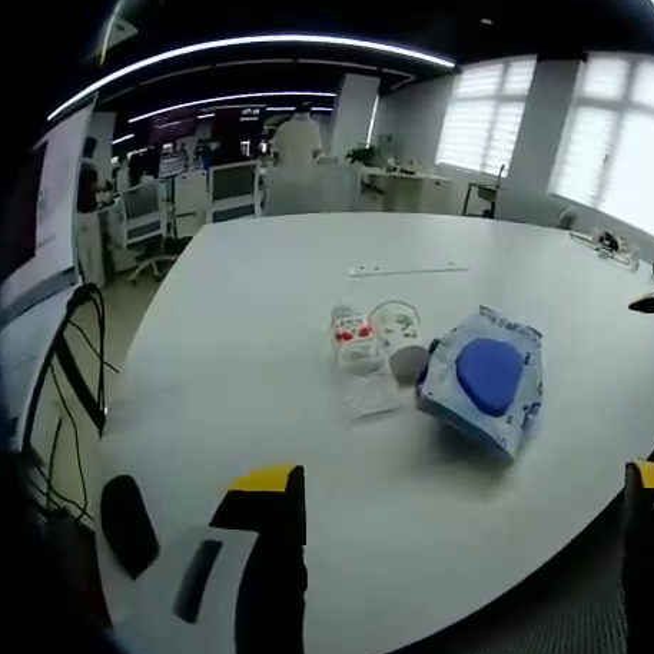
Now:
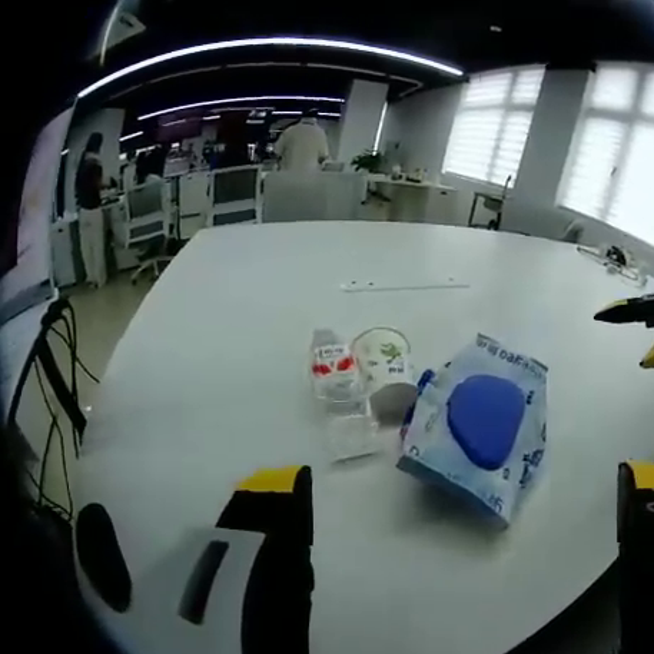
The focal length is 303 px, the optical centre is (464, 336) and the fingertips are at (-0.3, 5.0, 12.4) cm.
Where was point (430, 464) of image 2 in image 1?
[447, 405]
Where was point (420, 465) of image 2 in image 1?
[438, 405]
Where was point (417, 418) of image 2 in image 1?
[431, 372]
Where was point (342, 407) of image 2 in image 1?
[363, 369]
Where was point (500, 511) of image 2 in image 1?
[506, 448]
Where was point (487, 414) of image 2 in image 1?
[490, 371]
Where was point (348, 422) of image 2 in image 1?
[368, 382]
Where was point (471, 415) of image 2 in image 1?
[477, 371]
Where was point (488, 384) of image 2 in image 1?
[490, 346]
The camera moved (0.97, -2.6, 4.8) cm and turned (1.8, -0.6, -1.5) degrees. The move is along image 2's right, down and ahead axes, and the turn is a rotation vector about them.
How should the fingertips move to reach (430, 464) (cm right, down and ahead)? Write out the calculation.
Same point in image 1: (447, 405)
Lens distortion: too large to triangulate
Depth by eye ≈ 21.6 cm
Right of the camera ≈ -2.6 cm
Down from the camera ≈ 9.8 cm
From the fingertips = (right, down, depth) − fingertips = (-2.6, 9.8, 21.6) − (-0.3, 5.0, 12.4) = (-2.3, 4.8, 9.2) cm
Between the fingers? no
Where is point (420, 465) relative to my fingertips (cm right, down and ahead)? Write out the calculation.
Same point in image 1: (438, 405)
Lens distortion: too large to triangulate
Depth by eye ≈ 20.0 cm
Right of the camera ≈ -3.2 cm
Down from the camera ≈ 9.2 cm
From the fingertips = (right, down, depth) − fingertips = (-3.2, 9.2, 20.0) − (-0.3, 5.0, 12.4) = (-2.9, 4.2, 7.6) cm
Between the fingers? no
